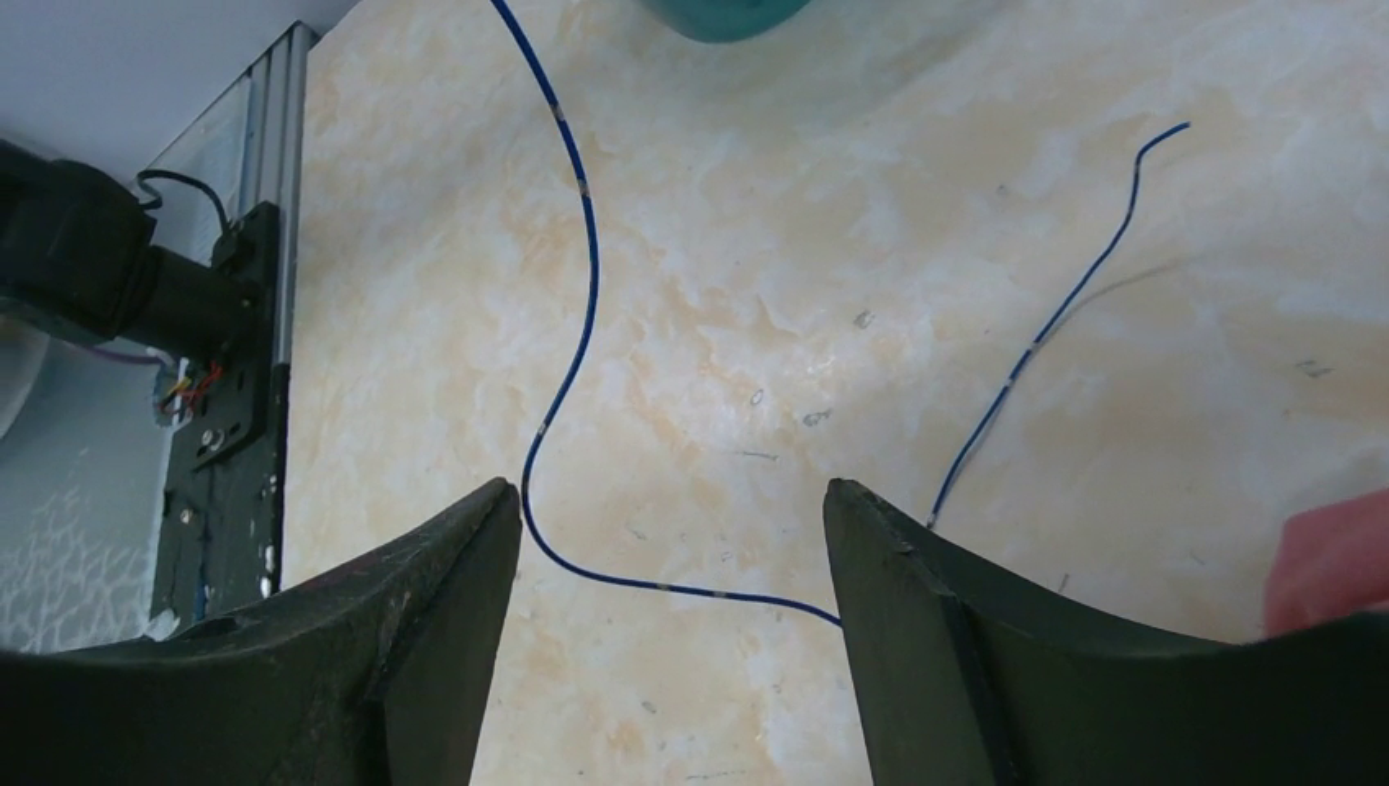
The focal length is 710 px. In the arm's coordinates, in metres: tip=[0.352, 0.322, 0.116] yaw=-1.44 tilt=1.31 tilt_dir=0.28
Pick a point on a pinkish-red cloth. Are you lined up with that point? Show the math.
Pinkish-red cloth: at (1329, 580)
Spot straight below the gripper: (827, 566)
Gap right in the image ~ 0.117 m
Gap up in the image ~ -0.018 m
Image right, in the arm's axes = (cos(yaw), sin(yaw)) = (cos(-1.44), sin(-1.44)) = (0.130, -0.991)
Image up, in the arm's axes = (-sin(yaw), cos(yaw)) = (0.991, 0.130)
Move = gap right * image right + gap up * image up = 0.117 * (0.130, -0.991) + (-0.018) * (0.991, 0.130) = (-0.003, -0.118) m
New position = tip + move = (0.352, 0.322) + (-0.003, -0.118) = (0.349, 0.204) m
Length of the move = sqrt((-0.003)**2 + (-0.118)**2) = 0.118 m
Lined up (within 0.02 m)? 0.118 >= 0.02, so no
